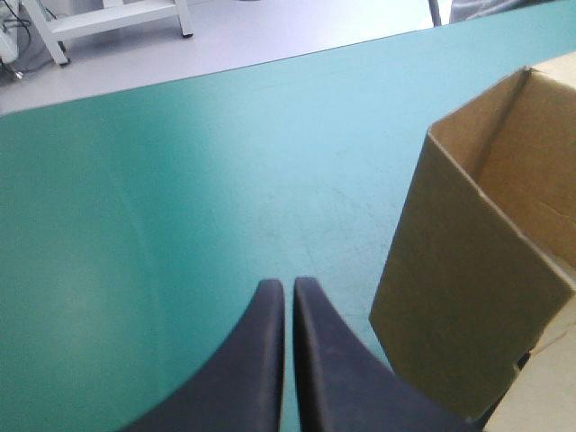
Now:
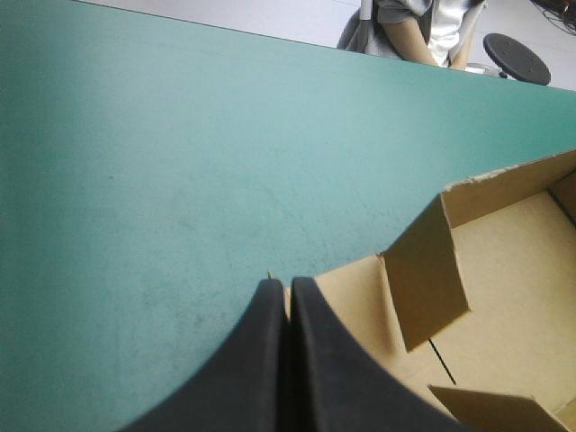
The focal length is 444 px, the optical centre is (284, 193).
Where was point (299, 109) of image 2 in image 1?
[356, 109]
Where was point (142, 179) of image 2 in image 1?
[234, 206]
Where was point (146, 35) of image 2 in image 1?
[219, 88]
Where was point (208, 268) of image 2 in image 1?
[294, 265]
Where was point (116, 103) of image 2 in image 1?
[206, 152]
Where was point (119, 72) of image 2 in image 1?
[204, 126]
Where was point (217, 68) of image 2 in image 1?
[279, 96]
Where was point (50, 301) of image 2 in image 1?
[186, 310]
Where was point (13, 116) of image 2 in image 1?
[139, 183]
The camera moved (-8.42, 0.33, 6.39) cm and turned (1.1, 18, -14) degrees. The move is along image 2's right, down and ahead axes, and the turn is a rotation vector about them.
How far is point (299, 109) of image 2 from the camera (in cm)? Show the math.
Match in image 1: (356, 109)
Lens distortion: small
With the camera's turn undone = (356, 109) rotated by (-1.1, -18, 14) degrees = (234, 121)
Shift in x = 234 - 299 = -65 px
Pixels from centre = 234 - 284 = -50 px
Depth = (focal length * move right - pixels from centre * move ahead) / shift = (444 * (-8.42) - (-50) * 6.39) / (-65) = (-3738.48 - (-319.5)) / (-65) = -3418.98 / (-65) = 52.6 cm
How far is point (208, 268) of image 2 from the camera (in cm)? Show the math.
Match in image 1: (294, 265)
Lens distortion: small
With the camera's turn undone = (294, 265) rotated by (-1.1, -18, 14) degrees = (132, 260)
Shift in x = 132 - 208 = -76 px
Pixels from centre = 132 - 284 = -152 px
Depth = (focal length * move right - pixels from centre * move ahead) / shift = (444 * (-8.42) - (-152) * 6.39) / (-76) = (-3738.48 - (-971.28)) / (-76) = -2767.2 / (-76) = 36.4 cm
